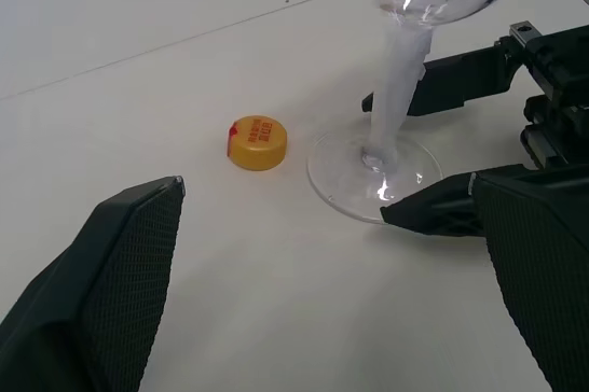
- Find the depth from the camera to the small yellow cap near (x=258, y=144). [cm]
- 20.7 centimetres
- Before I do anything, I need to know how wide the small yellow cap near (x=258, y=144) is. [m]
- 0.029 metres
